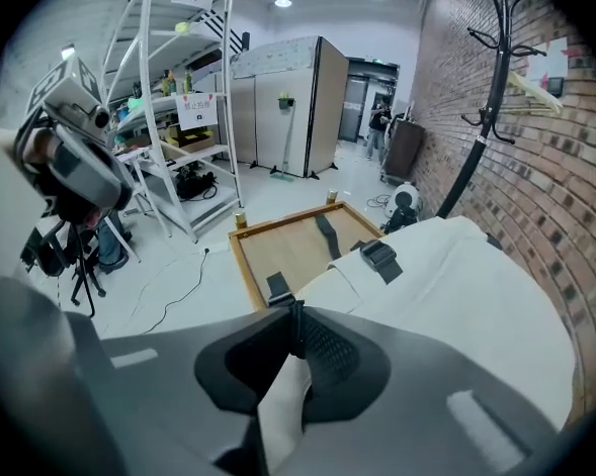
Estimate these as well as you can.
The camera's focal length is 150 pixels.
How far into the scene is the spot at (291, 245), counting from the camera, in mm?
286 mm

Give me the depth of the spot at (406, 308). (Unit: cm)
11 cm

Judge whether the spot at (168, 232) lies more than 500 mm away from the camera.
yes

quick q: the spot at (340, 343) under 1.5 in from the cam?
no

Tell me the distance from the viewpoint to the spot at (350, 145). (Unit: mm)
4047 mm

